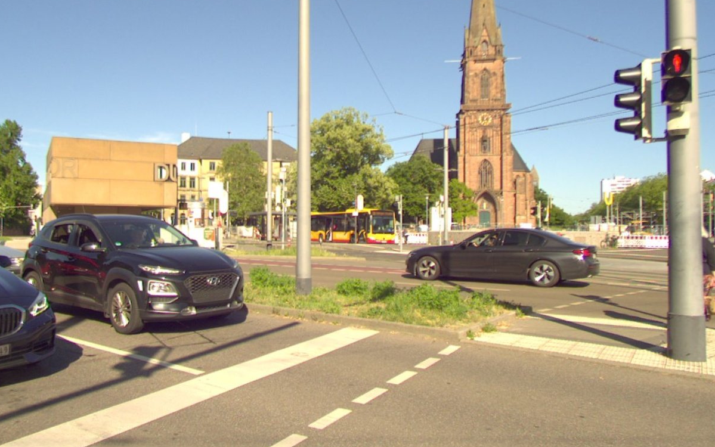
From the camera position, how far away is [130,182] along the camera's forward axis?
42483mm

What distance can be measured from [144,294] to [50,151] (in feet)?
125

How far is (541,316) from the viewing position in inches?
412

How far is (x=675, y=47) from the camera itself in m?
6.78

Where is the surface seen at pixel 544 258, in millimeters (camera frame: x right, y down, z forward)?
(4507, 837, 15457)

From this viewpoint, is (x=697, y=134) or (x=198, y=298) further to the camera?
(x=198, y=298)

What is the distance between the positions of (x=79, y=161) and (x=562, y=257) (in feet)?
118

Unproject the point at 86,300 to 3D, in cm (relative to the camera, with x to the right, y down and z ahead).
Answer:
(-376, 104, 784)

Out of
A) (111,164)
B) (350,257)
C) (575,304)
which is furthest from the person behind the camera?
(111,164)

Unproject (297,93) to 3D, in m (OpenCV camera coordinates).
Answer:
(-1.19, -2.45, 11.45)

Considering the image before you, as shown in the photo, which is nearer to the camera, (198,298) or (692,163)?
(692,163)

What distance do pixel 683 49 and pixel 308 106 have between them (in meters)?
6.43

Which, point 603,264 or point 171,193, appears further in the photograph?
point 171,193

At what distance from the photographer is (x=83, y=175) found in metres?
40.7

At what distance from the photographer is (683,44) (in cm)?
661

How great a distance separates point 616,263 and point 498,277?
267cm

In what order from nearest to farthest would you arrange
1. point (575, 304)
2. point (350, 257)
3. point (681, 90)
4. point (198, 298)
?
point (681, 90) < point (198, 298) < point (575, 304) < point (350, 257)

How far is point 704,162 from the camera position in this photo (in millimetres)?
6715

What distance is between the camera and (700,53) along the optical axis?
21.3 feet

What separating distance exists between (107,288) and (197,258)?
123 centimetres

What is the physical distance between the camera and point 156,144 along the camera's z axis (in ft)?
143

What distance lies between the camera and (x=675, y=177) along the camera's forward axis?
22.3 ft

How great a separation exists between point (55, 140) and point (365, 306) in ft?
122
